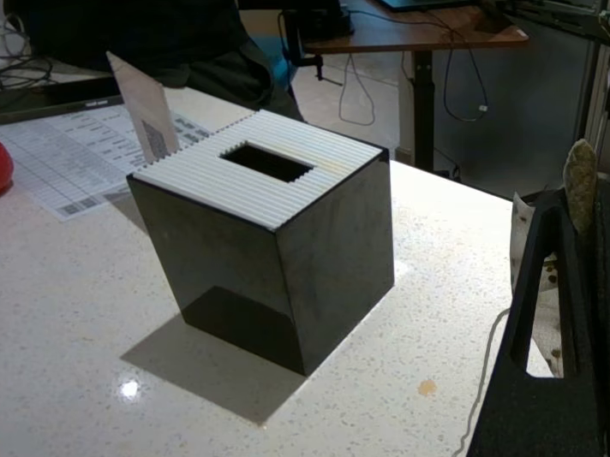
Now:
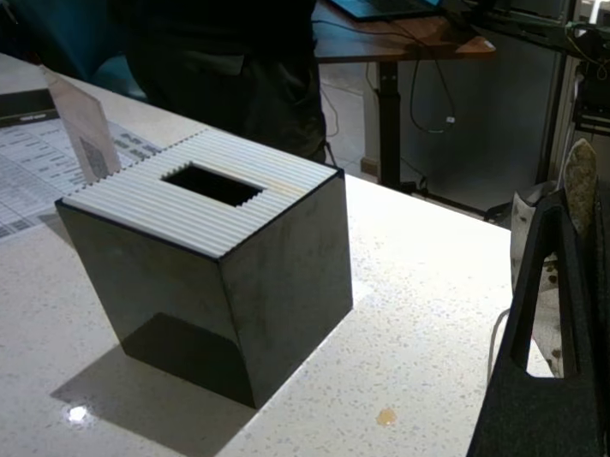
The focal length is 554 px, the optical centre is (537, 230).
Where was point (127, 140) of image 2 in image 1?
[181, 125]
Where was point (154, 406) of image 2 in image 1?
[212, 370]
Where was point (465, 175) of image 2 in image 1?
[498, 165]
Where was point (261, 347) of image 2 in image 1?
[311, 317]
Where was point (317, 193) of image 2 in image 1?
[364, 171]
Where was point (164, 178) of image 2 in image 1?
[222, 155]
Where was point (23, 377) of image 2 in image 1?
[96, 341]
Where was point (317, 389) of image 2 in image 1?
[362, 360]
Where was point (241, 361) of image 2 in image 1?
[292, 329]
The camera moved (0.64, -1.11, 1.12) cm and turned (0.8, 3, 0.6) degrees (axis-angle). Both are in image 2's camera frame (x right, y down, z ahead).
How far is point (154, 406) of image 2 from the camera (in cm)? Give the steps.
Same point in image 1: (212, 370)
Lens distortion: small
Corrected for the turn = (212, 370) rotated by (-0.8, -3, -0.6) degrees = (172, 387)
Shift in y = 387 - 406 = -19 px
Pixels from centre = 387 - 230 = 157 px
Depth = (focal length * move down - pixels from centre * move ahead) / shift = (554 * (-1.11) - 157 * 1.12) / (-19) = (-614.94 - 175.84) / (-19) = -790.78 / (-19) = 41.6 cm
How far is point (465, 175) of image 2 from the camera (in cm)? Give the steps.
Same point in image 1: (498, 165)
Lens distortion: small
Corrected for the turn = (498, 165) rotated by (-0.8, -3, -0.6) degrees = (468, 173)
Shift in x = 468 - 465 = 3 px, too small to triangulate
Estimated depth ≈ 189.4 cm
